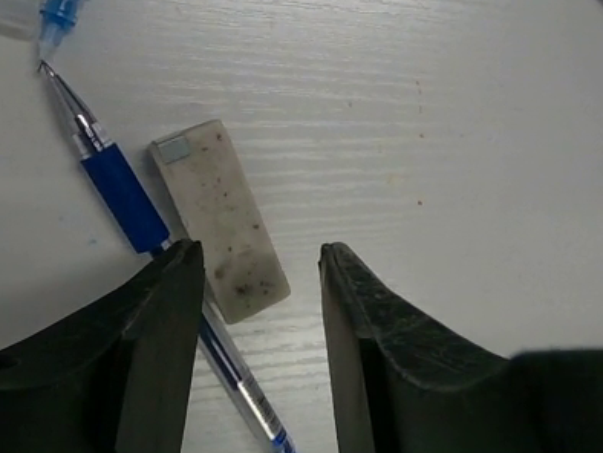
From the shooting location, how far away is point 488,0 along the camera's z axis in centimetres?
18.3

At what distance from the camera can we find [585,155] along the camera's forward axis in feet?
0.676

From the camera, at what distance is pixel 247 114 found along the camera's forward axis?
0.545ft

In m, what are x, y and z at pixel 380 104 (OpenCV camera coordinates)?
(0.024, -0.037, 0.179)

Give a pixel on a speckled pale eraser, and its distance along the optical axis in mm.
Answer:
[221, 218], 162 mm

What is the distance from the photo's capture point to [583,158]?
206 mm

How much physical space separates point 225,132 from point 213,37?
27 mm

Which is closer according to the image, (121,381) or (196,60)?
(121,381)

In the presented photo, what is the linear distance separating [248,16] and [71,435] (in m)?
0.127

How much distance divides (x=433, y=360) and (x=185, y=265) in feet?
0.215

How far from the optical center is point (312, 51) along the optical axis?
169 mm

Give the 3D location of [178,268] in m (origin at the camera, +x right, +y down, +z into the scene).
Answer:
(-0.025, 0.008, 0.121)

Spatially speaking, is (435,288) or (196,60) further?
(435,288)

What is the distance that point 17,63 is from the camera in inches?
5.70

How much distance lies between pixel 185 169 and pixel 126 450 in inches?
3.40

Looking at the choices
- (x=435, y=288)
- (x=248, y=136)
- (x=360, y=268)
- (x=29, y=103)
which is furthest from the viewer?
(x=435, y=288)

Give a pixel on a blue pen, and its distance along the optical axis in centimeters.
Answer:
(118, 187), 15.3 centimeters

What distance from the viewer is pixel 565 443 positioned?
0.106 ft

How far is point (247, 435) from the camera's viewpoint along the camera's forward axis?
185 millimetres
